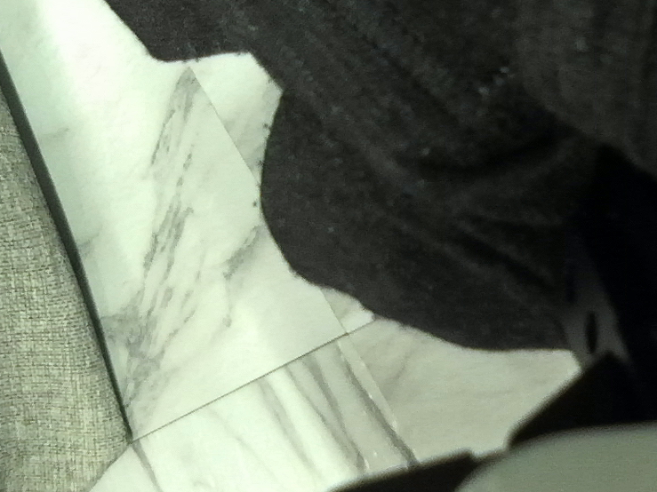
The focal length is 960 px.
more remote of the point at (34, 69) and the point at (440, 358): point at (34, 69)
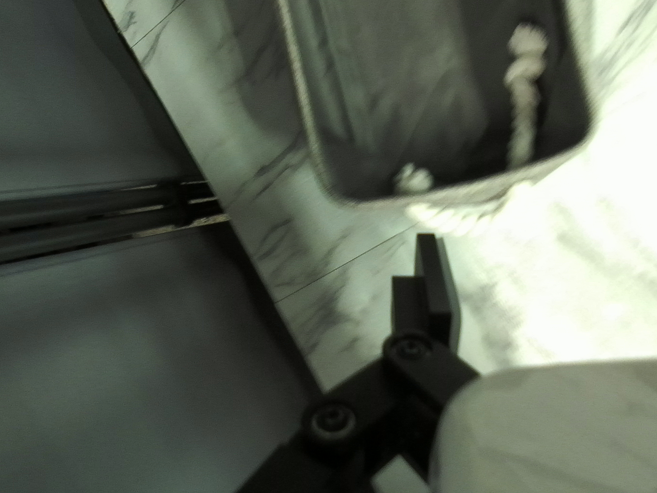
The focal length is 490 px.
more remote of the point at (526, 223) and the point at (316, 324): point at (316, 324)
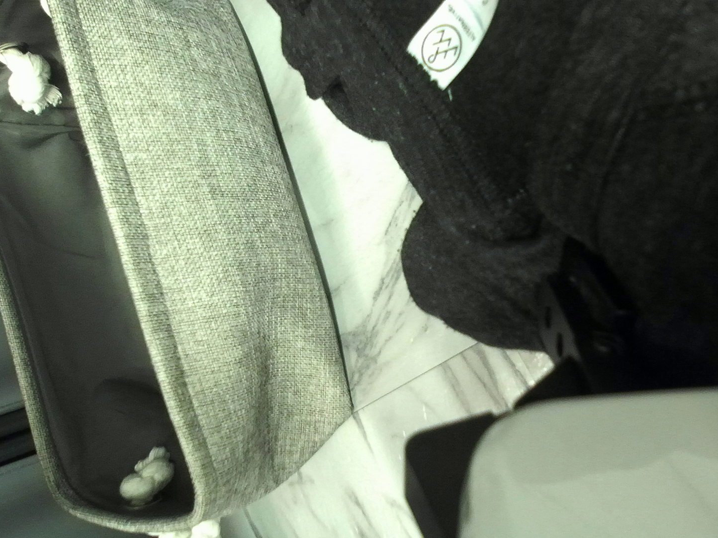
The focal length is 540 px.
more remote of the point at (73, 283) and the point at (597, 254): point at (73, 283)
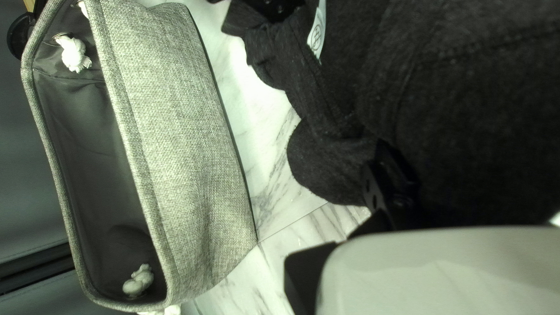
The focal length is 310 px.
more remote of the point at (433, 87) and the point at (522, 297): point at (433, 87)
